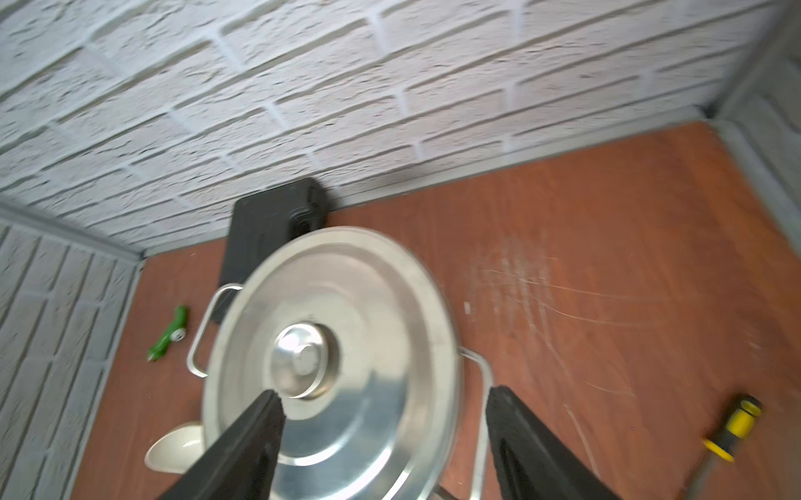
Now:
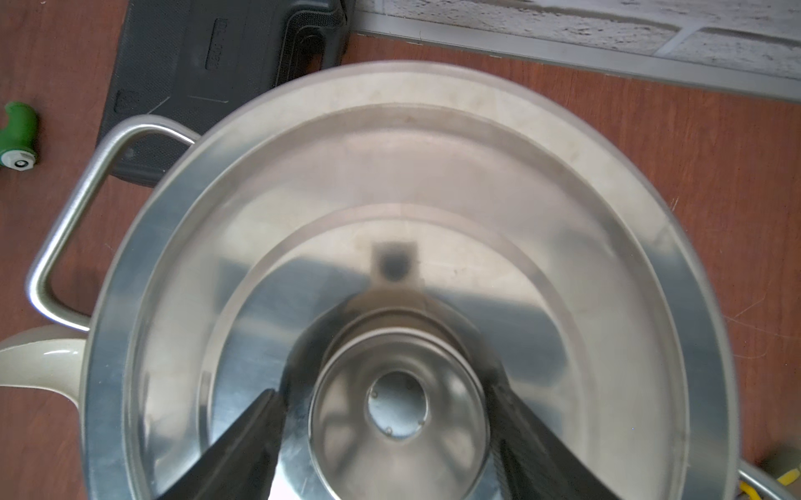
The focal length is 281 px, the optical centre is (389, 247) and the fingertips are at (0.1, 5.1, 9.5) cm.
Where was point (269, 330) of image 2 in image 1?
[263, 348]
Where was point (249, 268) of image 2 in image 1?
[253, 326]
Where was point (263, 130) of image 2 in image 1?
[261, 277]
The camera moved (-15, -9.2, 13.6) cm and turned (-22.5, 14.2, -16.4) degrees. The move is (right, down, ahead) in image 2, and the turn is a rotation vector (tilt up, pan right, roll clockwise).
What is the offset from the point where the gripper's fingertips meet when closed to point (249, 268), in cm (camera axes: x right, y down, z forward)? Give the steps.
Match in image 1: (253, 326)
Lens distortion: small, but non-square pixels can throw off triangulation
Depth by eye ≈ 11.0 cm
Right of the camera = (x - centre x) × depth / focal length = (249 - 389) × 11.0 / 281 = -5.5 cm
Down from the camera = (y - centre y) × depth / focal length = (268 - 247) × 11.0 / 281 = 0.8 cm
From the fingertips = (right, down, depth) - fingertips = (-5.5, 0.8, 11.0) - (0.1, 5.1, 9.5) = (-5.6, -4.3, 1.5) cm
Would closing now pinch that exact spot? no
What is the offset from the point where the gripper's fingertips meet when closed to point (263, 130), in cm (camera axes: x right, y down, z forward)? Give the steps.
Match in image 1: (261, 277)
Lens distortion: small
Without the rotation = (261, 277) rotated by (22.5, -14.2, 16.4) degrees = (164, 101)
Parallax in x = 164 - 263 = -99 px
Pixels from centre = 164 - 389 = -225 px
Depth = (focal length × move right - pixels from centre × move ahead) / parallax = (281 × (-15) - (-225) × 13.6) / (-99) = (-4215 - (-3060)) / (-99) = -1155 / (-99) = 11.7 cm
Right of the camera ≈ -5.3 cm
Down from the camera ≈ -4.5 cm
From the fingertips = (right, down, depth) - fingertips = (-5.3, -4.5, 11.7) - (0.1, 5.1, 9.5) = (-5.4, -9.6, 2.2) cm
Would closing now pinch that exact spot? no
